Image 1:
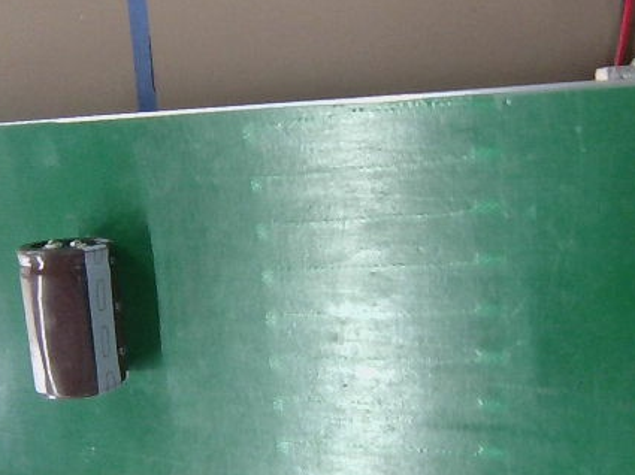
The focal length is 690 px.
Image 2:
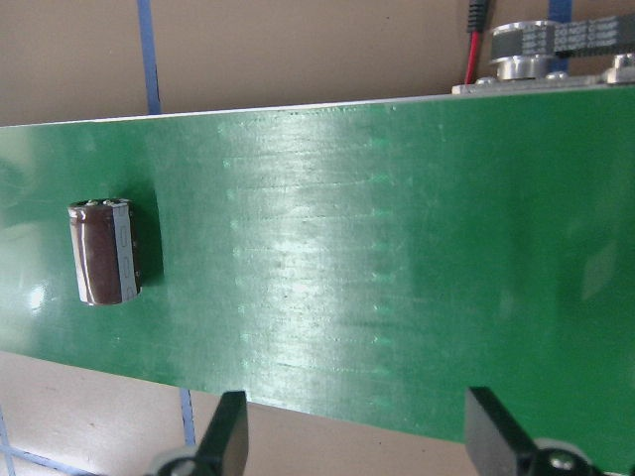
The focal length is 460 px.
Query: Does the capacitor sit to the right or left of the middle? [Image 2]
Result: left
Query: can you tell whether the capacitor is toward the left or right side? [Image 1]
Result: left
